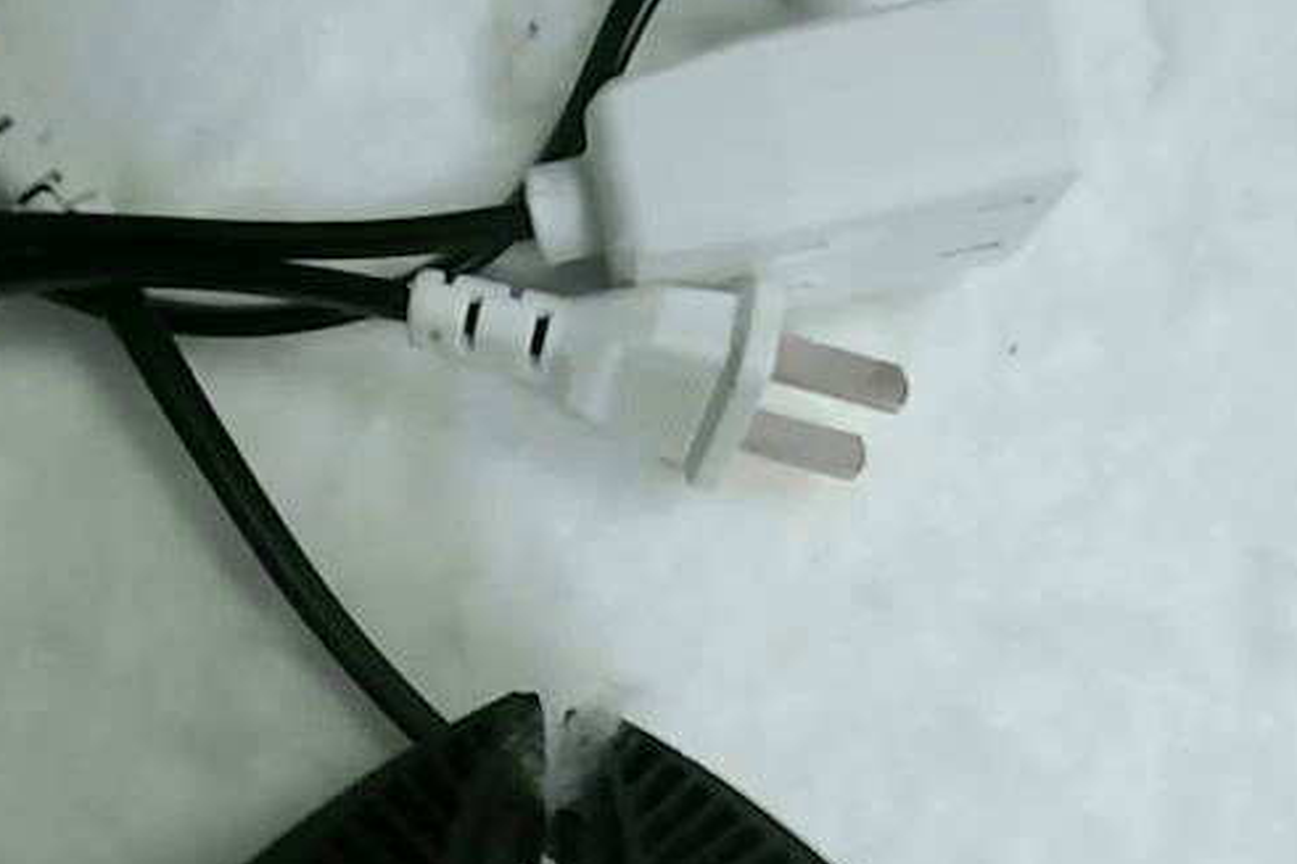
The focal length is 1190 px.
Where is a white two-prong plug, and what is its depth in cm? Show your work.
Pixel: (669, 365)
Edges: (653, 450), (660, 287)
Size in the image = sqrt((660 - 653)**2 + (450 - 287)**2) = 163 px
Actual size ~ 1.8 cm
Depth = focal length * actual size / size in the image = 1190 * 1.8 / 163 = 13.1 cm
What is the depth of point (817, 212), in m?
0.13
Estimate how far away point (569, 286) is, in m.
0.14
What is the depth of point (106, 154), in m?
0.14
